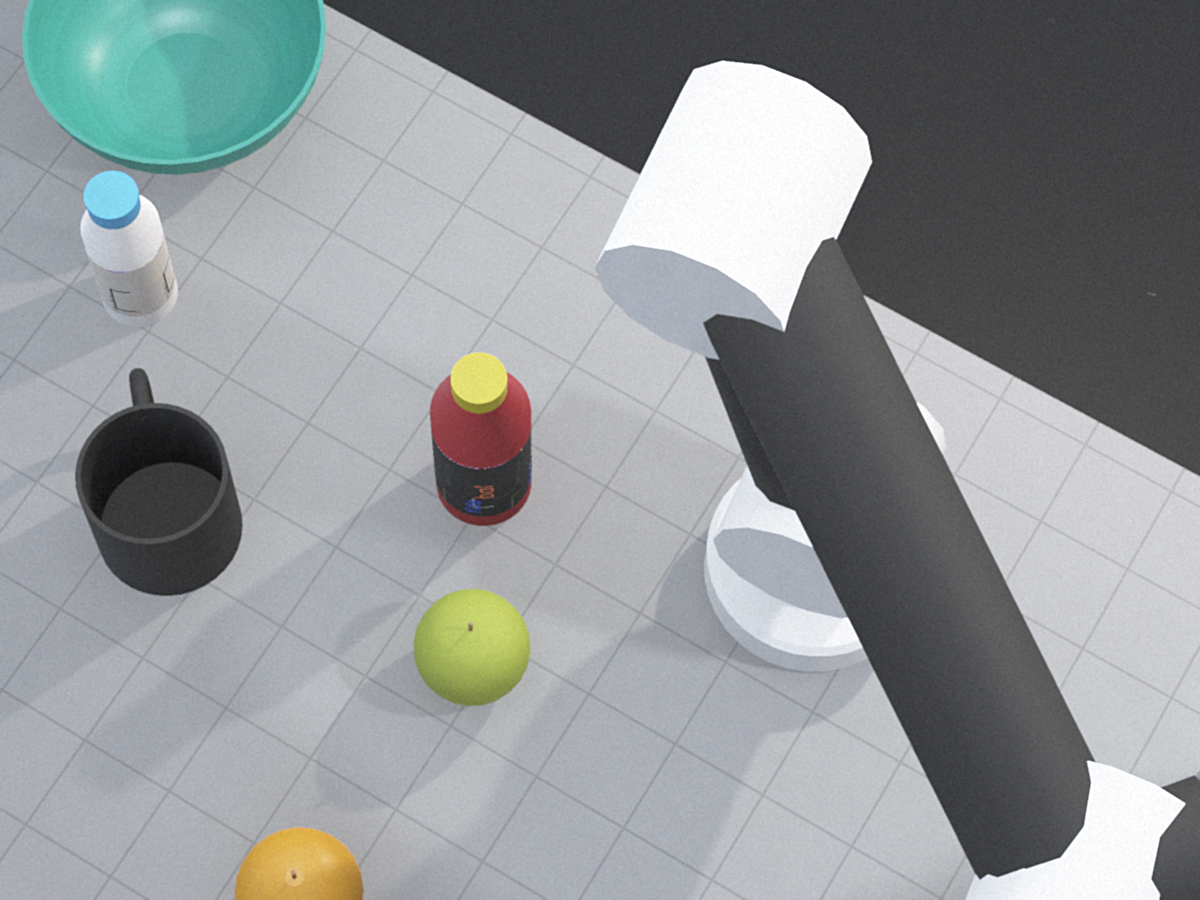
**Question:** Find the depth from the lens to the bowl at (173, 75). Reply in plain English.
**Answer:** Roughly 5.7 feet.

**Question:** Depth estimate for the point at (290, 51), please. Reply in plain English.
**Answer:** Approximately 5.7 feet.

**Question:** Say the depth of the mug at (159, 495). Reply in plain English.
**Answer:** It's roughly 5.4 feet from the lens.

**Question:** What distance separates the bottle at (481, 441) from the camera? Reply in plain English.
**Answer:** Around 5.1 feet.

